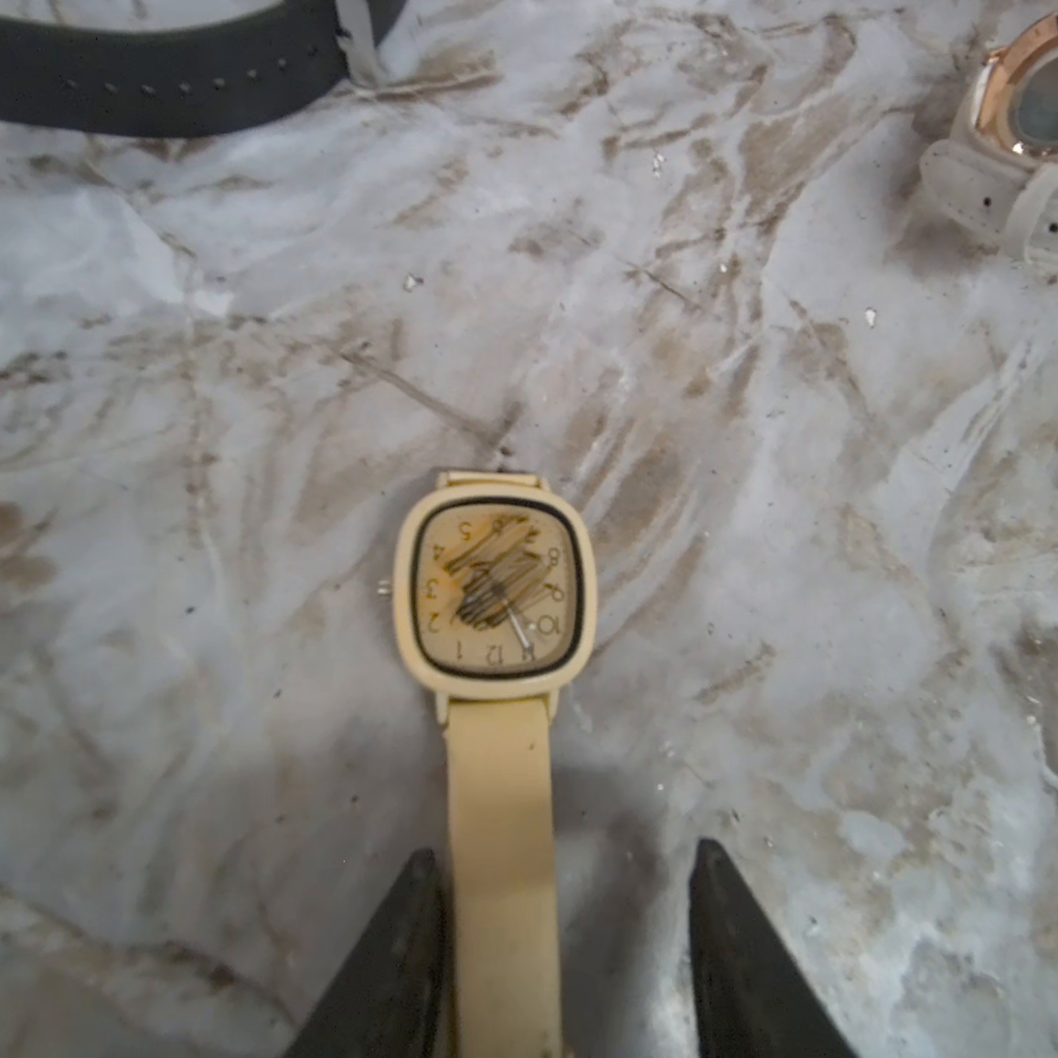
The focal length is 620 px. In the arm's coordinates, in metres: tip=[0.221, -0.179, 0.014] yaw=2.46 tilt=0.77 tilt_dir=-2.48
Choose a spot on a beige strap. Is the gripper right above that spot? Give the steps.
Beige strap: pixel (503, 817)
Where the gripper would land: (556, 879)
Offset right in the image ≈ -0.010 m
Offset up in the image ≈ 0.010 m
Image right, in the arm's axes = (cos(yaw), sin(yaw)) = (cos(2.46), sin(2.46)) = (-0.777, 0.630)
Image up, in the arm's axes = (-sin(yaw), cos(yaw)) = (-0.630, -0.777)
Move = offset right × image right + offset up × image up = -0.010 × (-0.777, 0.630) + 0.010 × (-0.630, -0.777) = (0.001, -0.014) m
Goal = tip + move = (0.221, -0.179) + (0.001, -0.014) = (0.222, -0.193) m
Distance to move = √(0.001² + (-0.014)²) = 0.014 m
Lined up (within 0.02 m)? 0.014 < 0.02, so yes
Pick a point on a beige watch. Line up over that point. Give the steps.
Beige watch: pixel (494, 587)
Where the gripper would land: (556, 879)
Offset right in the image ≈ -0.011 m
Offset up in the image ≈ 0.041 m
Image right, in the arm's axes = (cos(yaw), sin(yaw)) = (cos(2.46), sin(2.46)) = (-0.777, 0.630)
Image up, in the arm's axes = (-sin(yaw), cos(yaw)) = (-0.630, -0.777)
Move = offset right × image right + offset up × image up = -0.011 × (-0.777, 0.630) + 0.041 × (-0.630, -0.777) = (-0.017, -0.039) m
Goal = tip + move = (0.221, -0.179) + (-0.017, -0.039) = (0.204, -0.218) m
Distance to move = √((-0.017)² + (-0.039)²) = 0.043 m
Lined up before moving (within 0.02 m)? 0.043 ≥ 0.02, so no
